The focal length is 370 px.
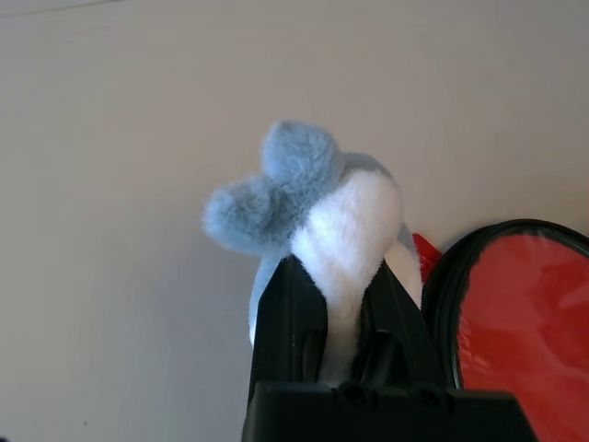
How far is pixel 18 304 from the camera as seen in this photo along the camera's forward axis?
177 millimetres

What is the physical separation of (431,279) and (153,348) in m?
0.153

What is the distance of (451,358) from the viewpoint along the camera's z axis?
0.179 metres

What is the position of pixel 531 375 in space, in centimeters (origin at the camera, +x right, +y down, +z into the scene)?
(12.5, 8.0, 19.1)

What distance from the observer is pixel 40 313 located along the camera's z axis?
17.6cm

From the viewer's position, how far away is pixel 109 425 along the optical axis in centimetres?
16.1

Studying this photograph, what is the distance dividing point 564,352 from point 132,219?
24.8 centimetres

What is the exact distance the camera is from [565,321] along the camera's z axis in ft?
0.674

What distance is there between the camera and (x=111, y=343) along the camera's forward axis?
17.4 cm

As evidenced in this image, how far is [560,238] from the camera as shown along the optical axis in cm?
22.5

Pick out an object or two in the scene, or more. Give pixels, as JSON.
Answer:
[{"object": "small fluffy blue-and-white charm", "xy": [308, 198]}]

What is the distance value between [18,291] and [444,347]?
0.214 meters

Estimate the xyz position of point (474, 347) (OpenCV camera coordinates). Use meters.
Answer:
(0.096, 0.065, 0.192)

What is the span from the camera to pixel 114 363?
0.562ft

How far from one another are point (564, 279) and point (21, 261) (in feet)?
0.993
